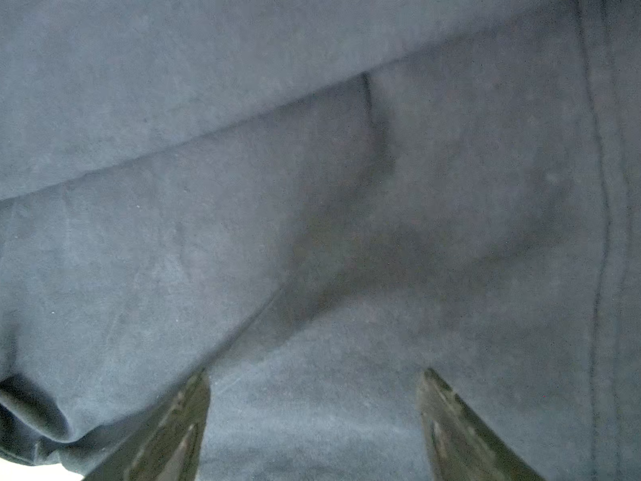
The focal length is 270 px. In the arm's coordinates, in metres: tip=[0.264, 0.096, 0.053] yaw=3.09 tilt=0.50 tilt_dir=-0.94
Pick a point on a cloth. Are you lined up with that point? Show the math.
Cloth: pixel (314, 199)
Going straight down, the gripper lands at: (337, 341)
Offset right in the image ≈ -0.010 m
Offset up in the image ≈ 0.065 m
Image right, in the arm's axes = (cos(yaw), sin(yaw)) = (cos(3.09), sin(3.09)) = (-0.999, 0.052)
Image up, in the arm's axes = (-sin(yaw), cos(yaw)) = (-0.052, -0.999)
Move = offset right × image right + offset up × image up = -0.010 × (-0.999, 0.052) + 0.065 × (-0.052, -0.999) = (0.007, -0.065) m
Goal = tip + move = (0.264, 0.096) + (0.007, -0.065) = (0.271, 0.031) m
Distance to move = √(0.007² + (-0.065)²) = 0.065 m
Lined up (within 0.02 m)? 0.065 ≥ 0.02, so no
